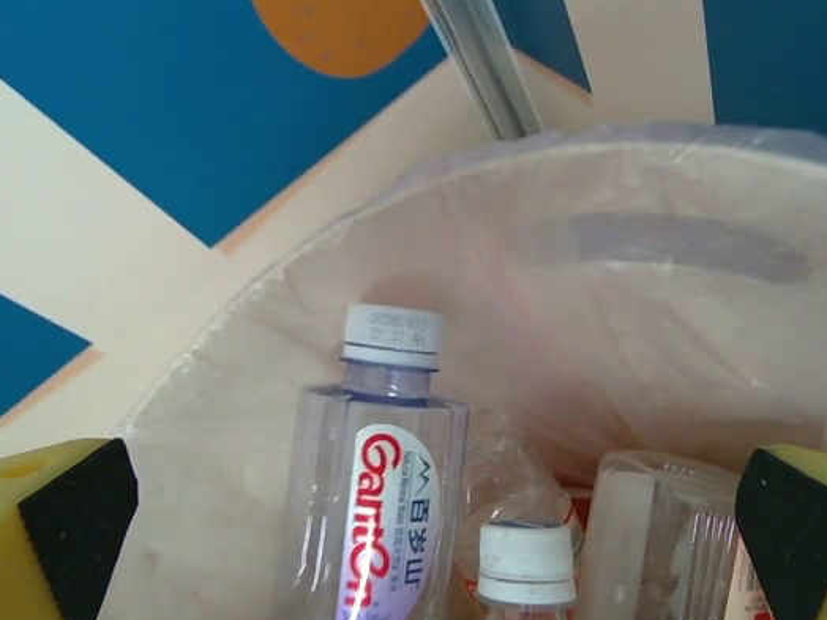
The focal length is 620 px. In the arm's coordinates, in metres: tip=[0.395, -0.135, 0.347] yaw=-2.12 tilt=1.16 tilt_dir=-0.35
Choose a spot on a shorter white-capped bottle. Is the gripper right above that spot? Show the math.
Shorter white-capped bottle: pixel (524, 573)
Where the gripper would land: (630, 612)
Error right in the image ≈ -0.023 m
Error up in the image ≈ 0.007 m
Image right, in the arm's axes = (cos(yaw), sin(yaw)) = (cos(-2.12), sin(-2.12)) = (-0.522, -0.853)
Image up, in the arm's axes = (-sin(yaw), cos(yaw)) = (0.853, -0.522)
Move = error right × image right + error up × image up = -0.023 × (-0.522, -0.853) + 0.007 × (0.853, -0.522) = (0.018, 0.016) m
Goal = tip + move = (0.395, -0.135) + (0.018, 0.016) = (0.413, -0.119) m
Distance to move = √(0.018² + 0.016²) = 0.024 m
Lined up (within 0.02 m)? 0.024 ≥ 0.02, so no
